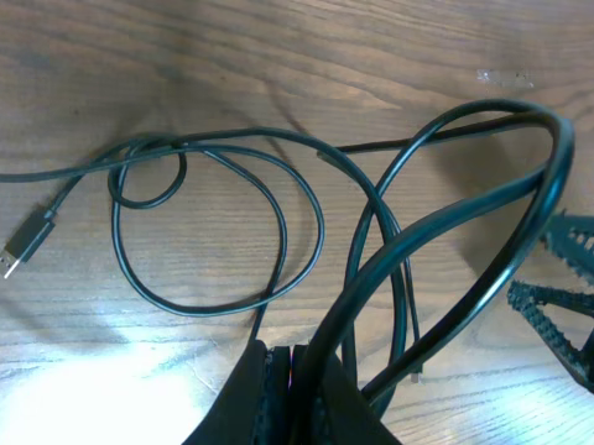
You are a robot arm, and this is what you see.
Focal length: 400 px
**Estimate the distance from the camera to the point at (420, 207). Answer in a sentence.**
From the lens, the point at (420, 207) is about 36.5 cm away.

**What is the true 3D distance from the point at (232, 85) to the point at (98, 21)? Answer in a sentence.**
The distance separating the point at (232, 85) and the point at (98, 21) is roughly 9.5 cm.

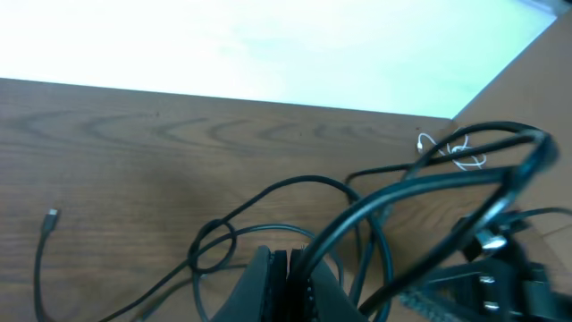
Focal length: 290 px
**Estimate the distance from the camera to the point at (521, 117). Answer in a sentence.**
From the lens, the point at (521, 117) is about 78.9 cm away.

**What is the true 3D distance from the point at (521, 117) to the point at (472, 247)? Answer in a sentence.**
The distance separating the point at (521, 117) and the point at (472, 247) is roughly 69.3 cm.

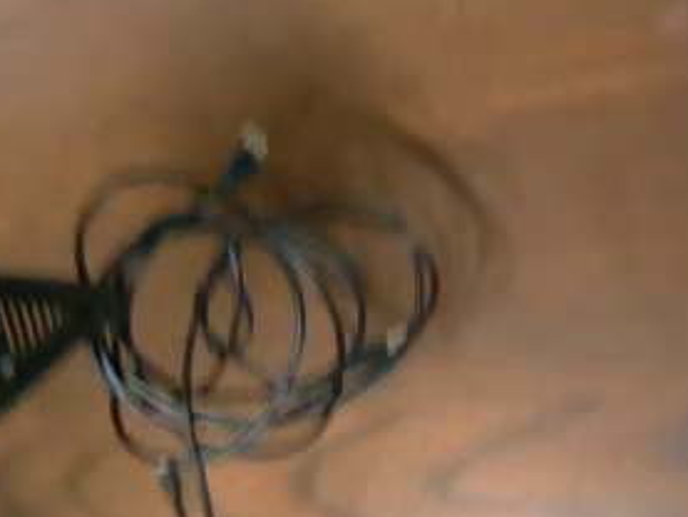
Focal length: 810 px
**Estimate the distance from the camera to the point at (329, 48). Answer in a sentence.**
From the lens, the point at (329, 48) is about 59.6 cm away.

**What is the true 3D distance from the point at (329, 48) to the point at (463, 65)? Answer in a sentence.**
The distance separating the point at (329, 48) and the point at (463, 65) is roughly 11.1 cm.

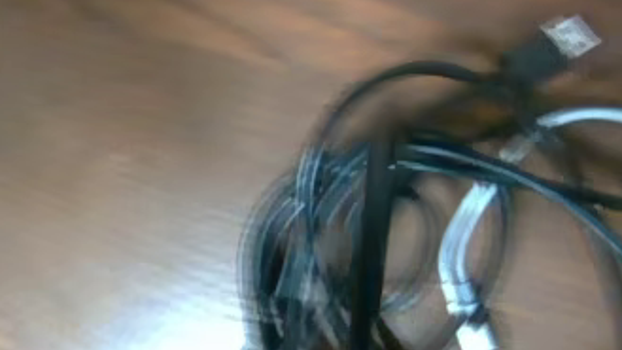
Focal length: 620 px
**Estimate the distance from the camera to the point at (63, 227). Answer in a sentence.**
From the lens, the point at (63, 227) is about 25.6 cm away.

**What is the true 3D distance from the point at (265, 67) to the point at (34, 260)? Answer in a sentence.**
The distance separating the point at (265, 67) and the point at (34, 260) is roughly 13.2 cm.

